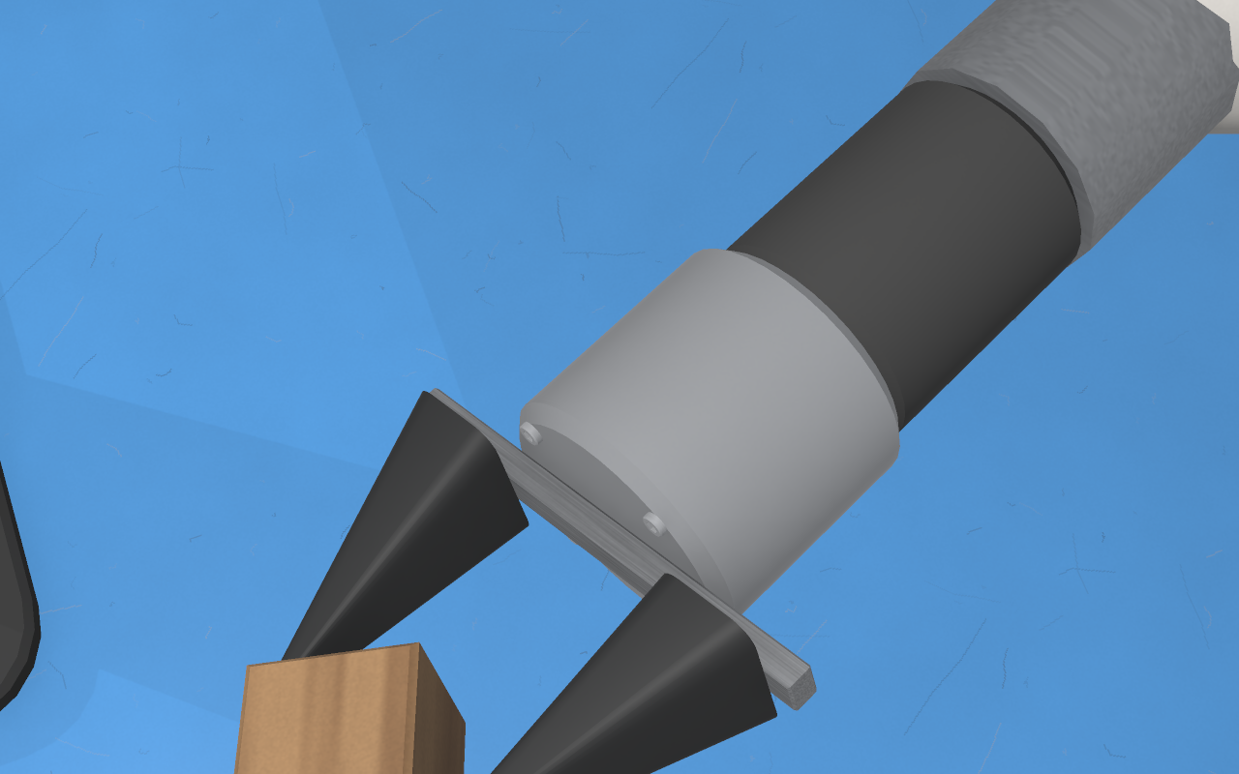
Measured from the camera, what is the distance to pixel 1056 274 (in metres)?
0.403

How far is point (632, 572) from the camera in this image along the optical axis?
36.6cm

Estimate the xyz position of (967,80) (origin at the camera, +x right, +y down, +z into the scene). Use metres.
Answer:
(0.070, -0.062, 0.398)

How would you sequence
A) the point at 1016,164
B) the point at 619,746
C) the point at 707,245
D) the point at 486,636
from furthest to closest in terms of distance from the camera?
the point at 707,245, the point at 486,636, the point at 1016,164, the point at 619,746

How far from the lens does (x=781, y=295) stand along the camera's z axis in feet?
1.206

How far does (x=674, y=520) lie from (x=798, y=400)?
3.3 centimetres

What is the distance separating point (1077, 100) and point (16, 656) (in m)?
0.284

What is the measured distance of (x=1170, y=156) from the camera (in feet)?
1.344

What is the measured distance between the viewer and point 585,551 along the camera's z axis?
505 mm

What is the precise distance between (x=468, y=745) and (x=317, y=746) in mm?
146

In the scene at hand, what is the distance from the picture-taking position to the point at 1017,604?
0.499 meters

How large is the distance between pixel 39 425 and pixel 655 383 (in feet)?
0.735

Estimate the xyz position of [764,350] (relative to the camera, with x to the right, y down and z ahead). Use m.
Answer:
(0.027, -0.007, 0.363)

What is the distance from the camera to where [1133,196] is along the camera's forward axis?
1.335ft

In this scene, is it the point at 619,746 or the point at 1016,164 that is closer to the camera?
the point at 619,746

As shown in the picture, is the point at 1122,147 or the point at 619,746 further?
the point at 1122,147

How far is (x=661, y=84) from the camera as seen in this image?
0.557 meters

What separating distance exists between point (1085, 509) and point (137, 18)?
0.297 metres

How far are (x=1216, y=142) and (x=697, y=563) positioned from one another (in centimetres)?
26.5

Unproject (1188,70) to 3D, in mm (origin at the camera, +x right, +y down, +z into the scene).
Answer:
(116, -64, 402)

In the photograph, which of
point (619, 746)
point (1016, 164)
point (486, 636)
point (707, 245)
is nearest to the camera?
point (619, 746)

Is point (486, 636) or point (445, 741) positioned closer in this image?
point (445, 741)

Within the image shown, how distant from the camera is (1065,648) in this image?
0.495m
